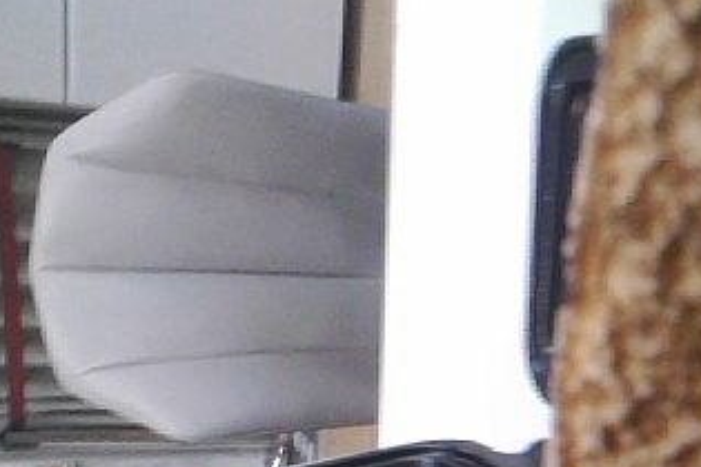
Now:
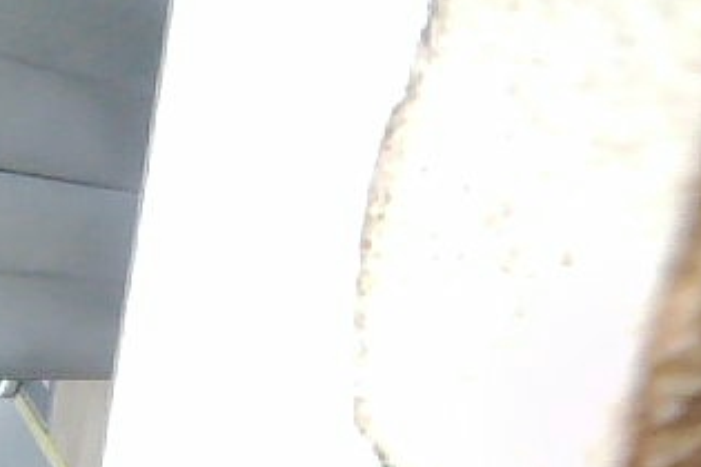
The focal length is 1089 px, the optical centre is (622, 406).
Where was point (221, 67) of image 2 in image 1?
[429, 167]
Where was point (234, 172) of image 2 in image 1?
[443, 230]
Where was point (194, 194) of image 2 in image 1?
[421, 249]
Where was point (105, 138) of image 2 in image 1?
[346, 239]
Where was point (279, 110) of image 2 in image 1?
[465, 186]
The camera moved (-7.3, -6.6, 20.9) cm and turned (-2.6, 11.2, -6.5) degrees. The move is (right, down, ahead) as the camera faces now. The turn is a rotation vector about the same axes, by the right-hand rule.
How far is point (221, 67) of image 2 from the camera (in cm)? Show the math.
Same point in image 1: (429, 167)
Lens distortion: small
With the camera's turn undone = (429, 167) rotated by (2.6, -11.2, 6.5) degrees = (229, 66)
Parallax in x = 229 - 221 = 8 px, too small to triangulate
Depth ≈ 43.8 cm
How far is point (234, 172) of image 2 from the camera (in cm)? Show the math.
Same point in image 1: (443, 230)
Lens distortion: small
With the camera's turn undone = (443, 230) rotated by (2.6, -11.2, 6.5) degrees = (238, 135)
Parallax in y = 135 - 172 = -37 px
Pixels from centre = 135 - 406 = -271 px
Depth = (focal length * move down - pixels from centre * move ahead) / parallax = (1089 * (-6.6) - (-271) * 20.9) / (-37) = (-7187.4 - (-5663.9)) / (-37) = -1523.5 / (-37) = 41.2 cm
